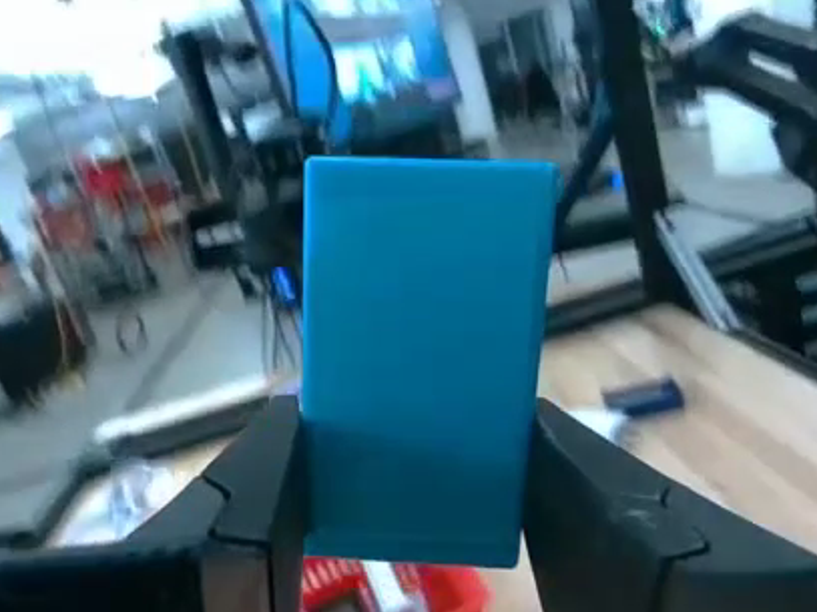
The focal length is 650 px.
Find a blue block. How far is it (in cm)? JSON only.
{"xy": [428, 229], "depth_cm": 8.7}
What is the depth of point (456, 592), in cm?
37.6
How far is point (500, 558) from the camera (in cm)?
9.4
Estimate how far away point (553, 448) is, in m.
0.087
